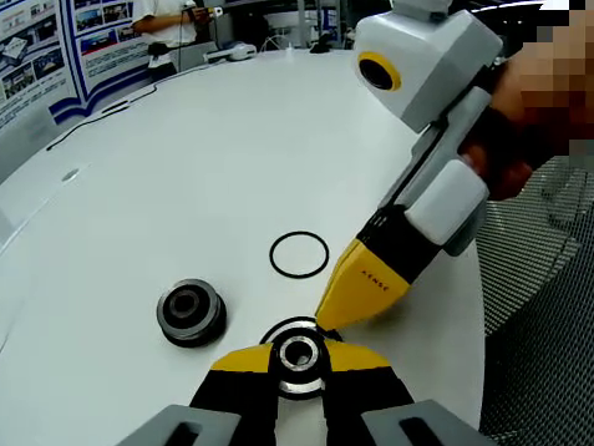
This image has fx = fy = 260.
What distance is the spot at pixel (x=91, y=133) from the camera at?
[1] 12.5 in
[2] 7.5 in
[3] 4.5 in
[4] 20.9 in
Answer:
4
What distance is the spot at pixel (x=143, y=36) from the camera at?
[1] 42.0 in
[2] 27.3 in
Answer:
1
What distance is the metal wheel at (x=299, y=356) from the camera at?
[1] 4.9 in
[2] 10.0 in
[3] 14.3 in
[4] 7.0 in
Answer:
1
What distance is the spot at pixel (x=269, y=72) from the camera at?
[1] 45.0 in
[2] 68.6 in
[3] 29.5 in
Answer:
3
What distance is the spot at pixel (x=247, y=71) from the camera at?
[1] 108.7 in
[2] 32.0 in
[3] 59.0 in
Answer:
2
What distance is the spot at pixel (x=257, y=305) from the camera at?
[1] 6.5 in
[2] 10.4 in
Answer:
1
